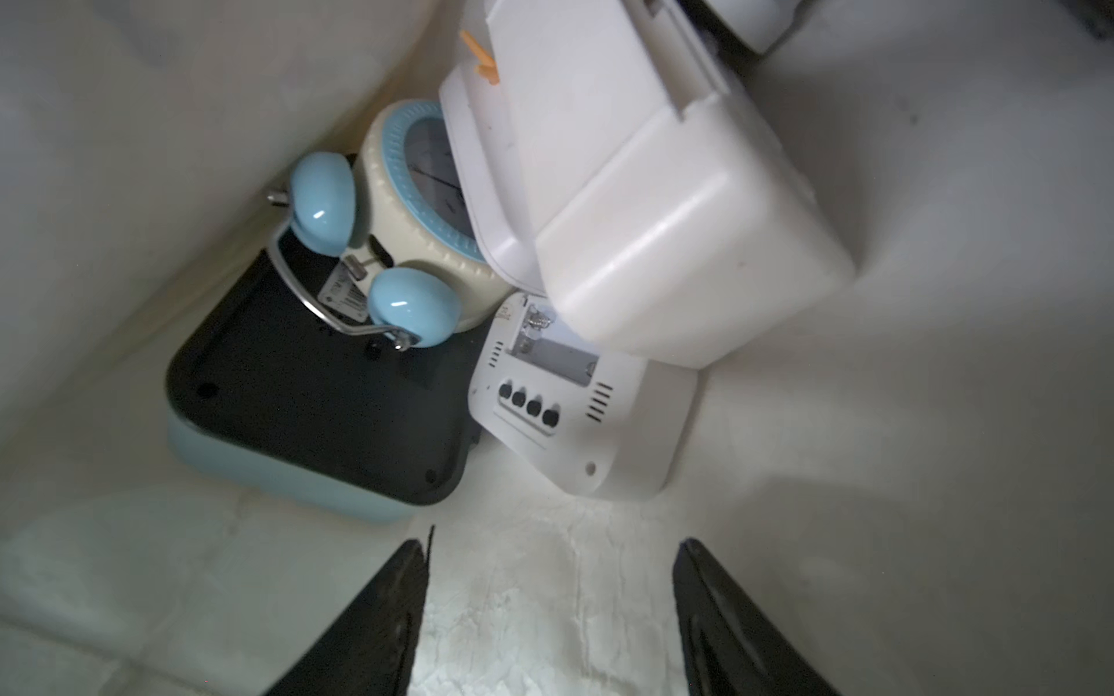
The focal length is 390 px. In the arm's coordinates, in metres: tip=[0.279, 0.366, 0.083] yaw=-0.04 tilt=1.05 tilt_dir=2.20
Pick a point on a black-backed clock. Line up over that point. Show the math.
Black-backed clock: pixel (302, 392)
Where the gripper would land: (646, 547)
Offset right in the picture ≈ -0.084 m
Offset up in the picture ≈ 0.045 m
Picture right, in the arm's axes = (cos(yaw), sin(yaw)) = (cos(-0.04), sin(-0.04)) = (0.999, -0.040)
Picture up, in the arm's axes = (-sin(yaw), cos(yaw)) = (0.040, 0.999)
Move = offset right × picture right + offset up × picture up = -0.084 × (0.999, -0.040) + 0.045 × (0.040, 0.999) = (-0.082, 0.048) m
Goal = tip + move = (0.279, 0.366) + (-0.082, 0.048) = (0.197, 0.414) m
Distance to move = √((-0.082)² + 0.048²) = 0.095 m
Lined up to begin with (within 0.02 m)? 0.095 ≥ 0.02, so no
